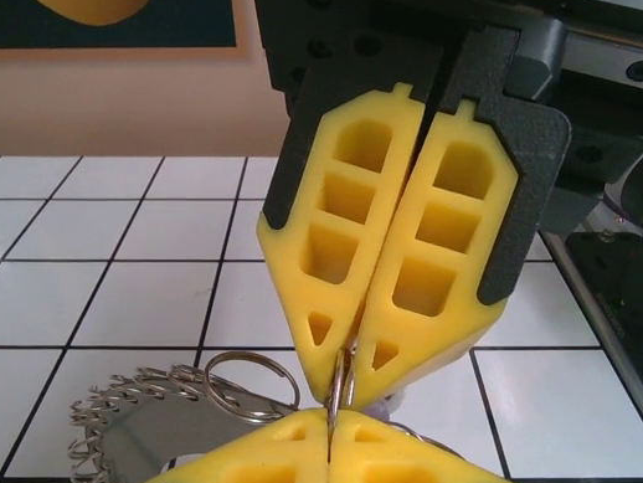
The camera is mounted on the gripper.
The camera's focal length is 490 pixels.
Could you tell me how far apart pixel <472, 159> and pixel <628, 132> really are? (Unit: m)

~0.051 m.

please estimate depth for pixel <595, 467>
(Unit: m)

~0.287 m.

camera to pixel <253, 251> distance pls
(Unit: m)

~0.451 m.

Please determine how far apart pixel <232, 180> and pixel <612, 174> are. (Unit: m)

~0.458 m.

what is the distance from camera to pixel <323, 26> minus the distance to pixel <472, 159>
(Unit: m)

~0.020 m.

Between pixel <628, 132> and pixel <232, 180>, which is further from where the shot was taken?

Pixel <232, 180>.

